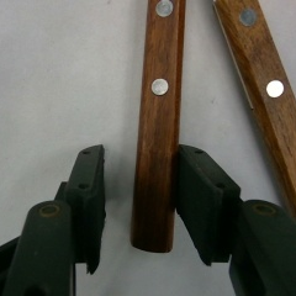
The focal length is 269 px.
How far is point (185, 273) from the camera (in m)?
0.11
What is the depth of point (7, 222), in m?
0.11
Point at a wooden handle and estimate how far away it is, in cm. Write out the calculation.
Position in the image: (157, 130)
Edge pixels: (151, 250), (164, 18)
Apparent size = sqrt((164 - 151)^2 + (250 - 18)^2) = 232 px
Real size: about 8.4 cm
Distance from the camera = focal length * real size / apparent size = 269 * 8.4 / 232 = 9.7 cm
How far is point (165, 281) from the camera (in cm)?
11.2
